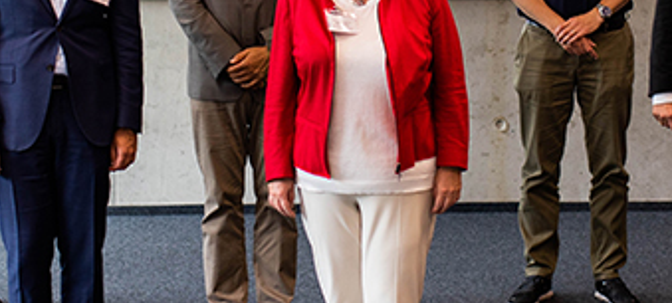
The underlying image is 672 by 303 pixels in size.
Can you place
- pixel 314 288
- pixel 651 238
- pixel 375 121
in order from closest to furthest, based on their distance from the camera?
pixel 375 121 → pixel 314 288 → pixel 651 238

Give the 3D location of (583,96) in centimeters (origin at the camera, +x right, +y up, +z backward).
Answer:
(93, 21, -438)

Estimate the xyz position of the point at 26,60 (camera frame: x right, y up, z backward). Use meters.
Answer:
(-0.83, 0.25, -3.20)

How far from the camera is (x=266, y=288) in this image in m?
3.91

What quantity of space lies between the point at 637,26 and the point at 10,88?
3.85m

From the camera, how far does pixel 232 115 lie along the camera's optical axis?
151 inches

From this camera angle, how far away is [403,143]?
2736 mm

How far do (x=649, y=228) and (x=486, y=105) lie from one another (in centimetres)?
108

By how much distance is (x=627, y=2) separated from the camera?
4273 millimetres

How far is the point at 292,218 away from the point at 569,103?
1400 mm

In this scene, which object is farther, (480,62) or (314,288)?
(480,62)

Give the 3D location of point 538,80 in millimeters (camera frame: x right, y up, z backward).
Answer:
(761, 268, -4373)

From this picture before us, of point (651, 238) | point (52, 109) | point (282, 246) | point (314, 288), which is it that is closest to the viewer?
point (52, 109)

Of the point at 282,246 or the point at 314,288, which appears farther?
the point at 314,288

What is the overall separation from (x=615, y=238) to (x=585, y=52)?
0.73 meters

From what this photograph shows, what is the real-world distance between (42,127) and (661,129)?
12.8ft

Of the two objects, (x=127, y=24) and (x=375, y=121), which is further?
(x=127, y=24)

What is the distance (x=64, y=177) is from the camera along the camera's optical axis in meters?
3.31

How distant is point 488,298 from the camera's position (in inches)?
178

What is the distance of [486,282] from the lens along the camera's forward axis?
15.6 ft

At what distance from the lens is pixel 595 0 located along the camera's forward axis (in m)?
4.27

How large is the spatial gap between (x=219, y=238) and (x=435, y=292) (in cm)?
111

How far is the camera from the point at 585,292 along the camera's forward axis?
15.0 ft
